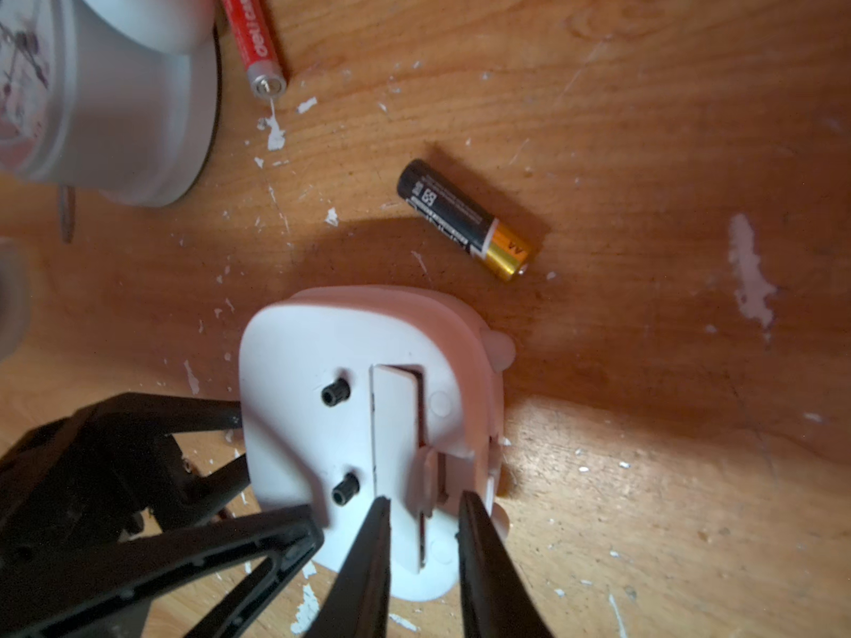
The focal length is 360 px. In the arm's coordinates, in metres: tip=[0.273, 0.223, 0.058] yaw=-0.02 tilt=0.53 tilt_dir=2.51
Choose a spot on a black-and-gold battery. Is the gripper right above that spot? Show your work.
Black-and-gold battery: pixel (465, 222)
Going straight down, the gripper lands at: (435, 507)
Offset right in the picture ≈ -0.002 m
Offset up in the picture ≈ 0.073 m
Picture right, in the arm's axes = (cos(yaw), sin(yaw)) = (cos(-0.02), sin(-0.02)) = (1.000, -0.020)
Picture up, in the arm's axes = (-sin(yaw), cos(yaw)) = (0.020, 1.000)
Move = offset right × picture right + offset up × picture up = -0.002 × (1.000, -0.020) + 0.073 × (0.020, 1.000) = (-0.001, 0.073) m
Target = tip + move = (0.273, 0.223) + (-0.001, 0.073) = (0.272, 0.296) m
Distance to move = √((-0.001)² + 0.073²) = 0.073 m
Lined up (within 0.02 m)? 0.073 ≥ 0.02, so no
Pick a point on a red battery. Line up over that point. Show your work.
Red battery: pixel (256, 36)
Going straight down, the gripper lands at: (435, 507)
Offset right in the picture ≈ -0.090 m
Offset up in the picture ≈ 0.140 m
Picture right, in the arm's axes = (cos(yaw), sin(yaw)) = (cos(-0.02), sin(-0.02)) = (1.000, -0.020)
Picture up, in the arm's axes = (-sin(yaw), cos(yaw)) = (0.020, 1.000)
Move = offset right × picture right + offset up × picture up = -0.090 × (1.000, -0.020) + 0.140 × (0.020, 1.000) = (-0.087, 0.142) m
Target = tip + move = (0.273, 0.223) + (-0.087, 0.142) = (0.186, 0.365) m
Distance to move = √((-0.087)² + 0.142²) = 0.167 m
Lined up before the move (within 0.02 m)? 0.167 ≥ 0.02, so no
